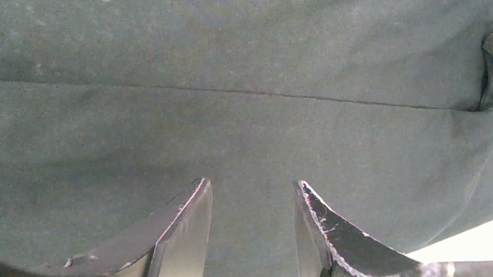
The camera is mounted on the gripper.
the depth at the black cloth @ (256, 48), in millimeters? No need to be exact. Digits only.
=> 203
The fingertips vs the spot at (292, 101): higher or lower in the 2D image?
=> lower
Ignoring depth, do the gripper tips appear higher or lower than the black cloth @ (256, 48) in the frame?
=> lower
